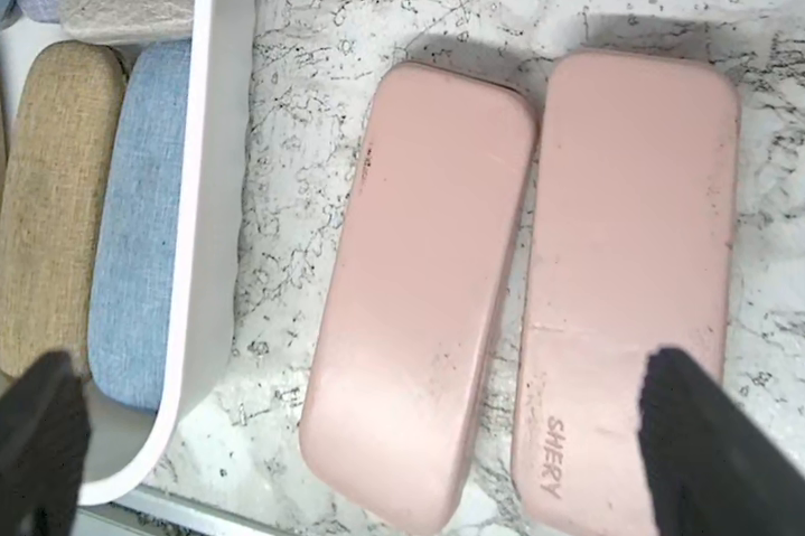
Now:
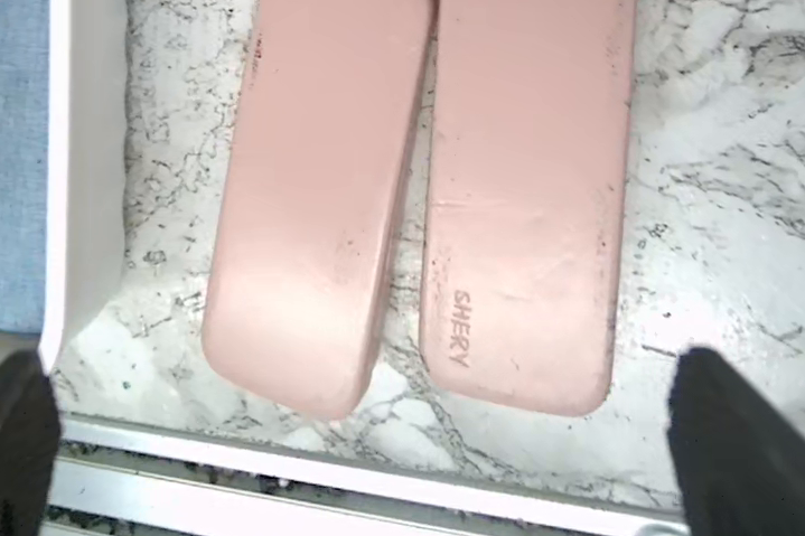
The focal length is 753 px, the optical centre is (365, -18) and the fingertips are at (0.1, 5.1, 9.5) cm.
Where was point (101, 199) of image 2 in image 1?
[215, 286]
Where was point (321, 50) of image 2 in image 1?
[427, 163]
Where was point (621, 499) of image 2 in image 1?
out of view
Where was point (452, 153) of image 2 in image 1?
[550, 276]
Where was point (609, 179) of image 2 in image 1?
[708, 320]
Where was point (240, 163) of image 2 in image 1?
[344, 265]
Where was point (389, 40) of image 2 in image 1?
[491, 159]
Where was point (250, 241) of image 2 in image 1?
[349, 342]
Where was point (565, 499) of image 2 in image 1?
out of view
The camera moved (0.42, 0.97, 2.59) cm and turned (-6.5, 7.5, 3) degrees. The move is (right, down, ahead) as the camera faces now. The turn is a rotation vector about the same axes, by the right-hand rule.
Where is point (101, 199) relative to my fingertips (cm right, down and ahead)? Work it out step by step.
In image 1: (215, 286)
Lens distortion: small
Corrected for the turn = (215, 286) rotated by (6.5, -7.5, -3) degrees = (131, 209)
Shift in x = 131 - 101 = 30 px
Pixels from centre = 131 - 365 = -234 px
Depth = (focal length · move right - pixels from centre · move ahead) / shift = (753 · 0.42 - (-234) · 2.59) / 30 = (316.26 - (-606.06)) / 30 = 922.32 / 30 = 30.7 cm
Right of the camera ≈ -10.8 cm
Down from the camera ≈ 8.3 cm
From the fingertips = (right, down, depth) - fingertips = (-10.8, 8.3, 30.7) - (0.1, 5.1, 9.5) = (-10.9, 3.2, 21.2) cm
Would the fingertips close on that exact spot? no
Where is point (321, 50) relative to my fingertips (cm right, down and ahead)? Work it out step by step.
In image 1: (427, 163)
Lens distortion: small, but non-square pixels can throw off triangulation
Depth ≈ 28.9 cm
Right of the camera ≈ -1.7 cm
Down from the camera ≈ 2.4 cm
From the fingertips = (right, down, depth) - fingertips = (-1.7, 2.4, 28.9) - (0.1, 5.1, 9.5) = (-1.8, -2.7, 19.4) cm
Would the fingertips close on that exact spot? no
